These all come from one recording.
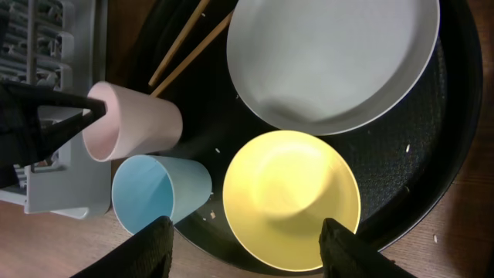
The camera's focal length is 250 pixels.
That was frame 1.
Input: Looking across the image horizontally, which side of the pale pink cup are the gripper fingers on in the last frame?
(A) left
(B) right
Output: B
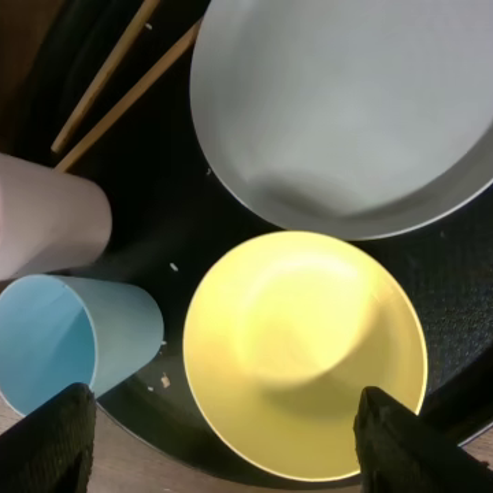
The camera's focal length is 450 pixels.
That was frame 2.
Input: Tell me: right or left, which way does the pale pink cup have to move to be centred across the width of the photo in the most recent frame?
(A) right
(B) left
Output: A
